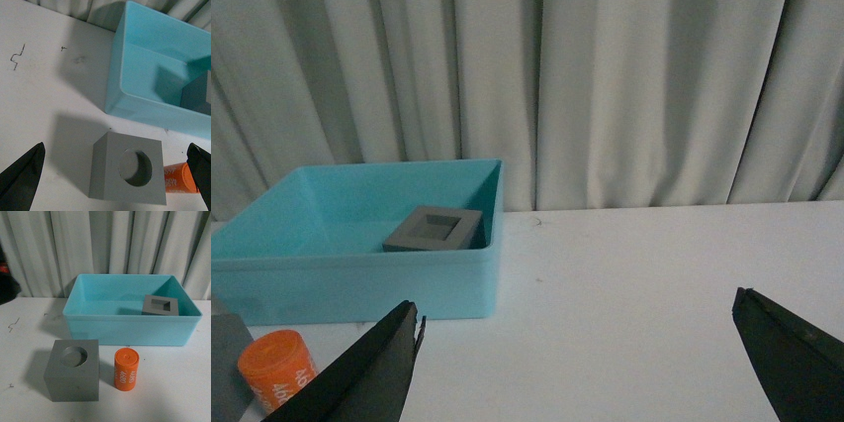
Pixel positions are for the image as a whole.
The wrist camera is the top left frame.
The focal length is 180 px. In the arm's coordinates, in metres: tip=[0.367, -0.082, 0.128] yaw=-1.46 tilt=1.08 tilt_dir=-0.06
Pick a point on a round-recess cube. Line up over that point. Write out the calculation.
Round-recess cube: pixel (128, 172)
Going straight down, the gripper lands at: (58, 186)
Gap right in the picture ≈ 0.084 m
Gap up in the picture ≈ 0.014 m
Picture right, in the arm's axes = (cos(yaw), sin(yaw)) = (cos(-1.46), sin(-1.46)) = (0.111, -0.994)
Picture up, in the arm's axes = (-sin(yaw), cos(yaw)) = (0.994, 0.111)
Move = gap right × picture right + gap up × picture up = 0.084 × (0.111, -0.994) + 0.014 × (0.994, 0.111) = (0.023, -0.082) m
New position = tip + move = (0.367, -0.082) + (0.023, -0.082) = (0.390, -0.164) m
Distance to move = √(0.023² + (-0.082)²) = 0.085 m
Lined up already (within 0.02 m)? 0.085 ≥ 0.02, so no
